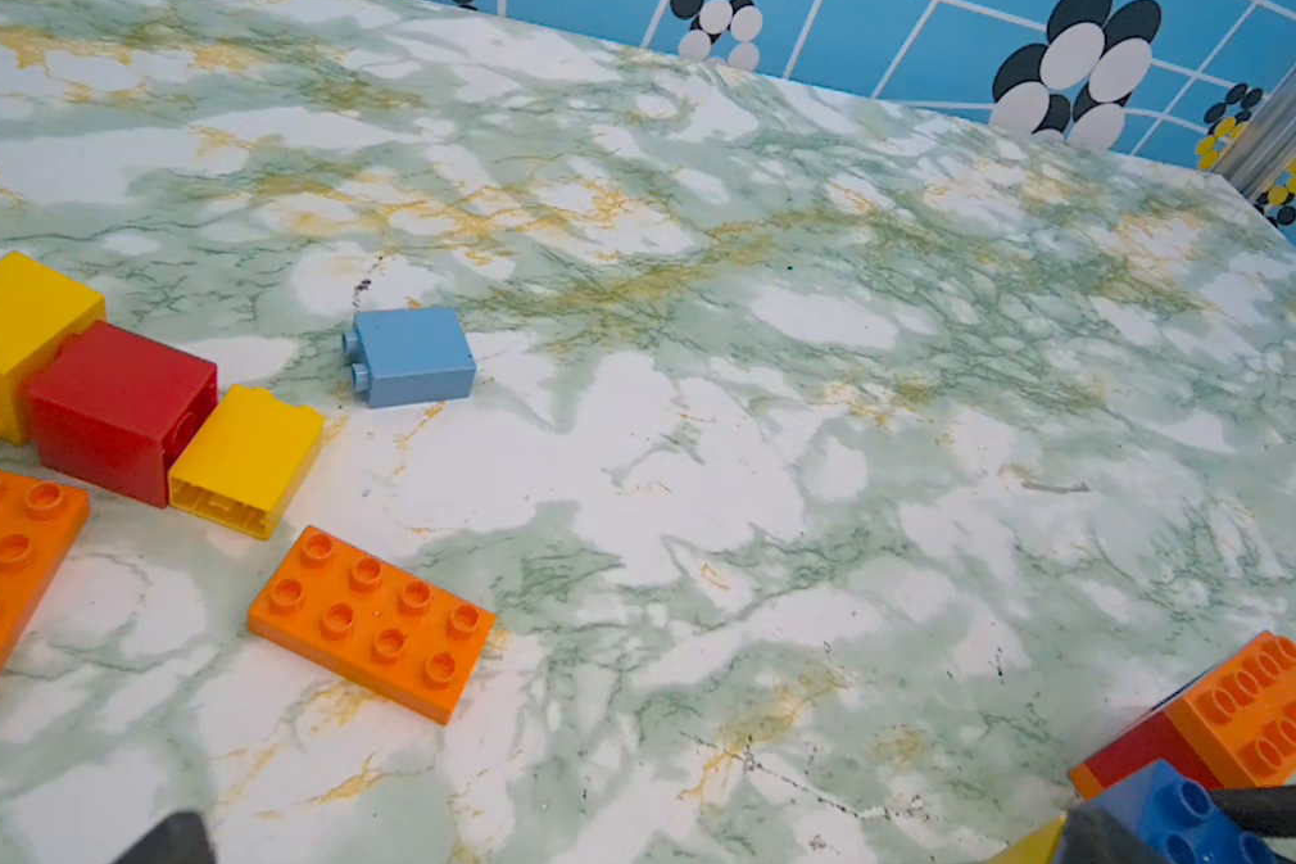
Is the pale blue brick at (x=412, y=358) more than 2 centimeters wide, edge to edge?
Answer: Yep
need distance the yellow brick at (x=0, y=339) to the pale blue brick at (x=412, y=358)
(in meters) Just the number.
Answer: 0.125
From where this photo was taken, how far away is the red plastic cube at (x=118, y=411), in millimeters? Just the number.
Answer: 249
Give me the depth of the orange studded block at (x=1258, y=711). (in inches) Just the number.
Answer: 10.9
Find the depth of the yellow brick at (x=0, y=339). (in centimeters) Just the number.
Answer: 25.2
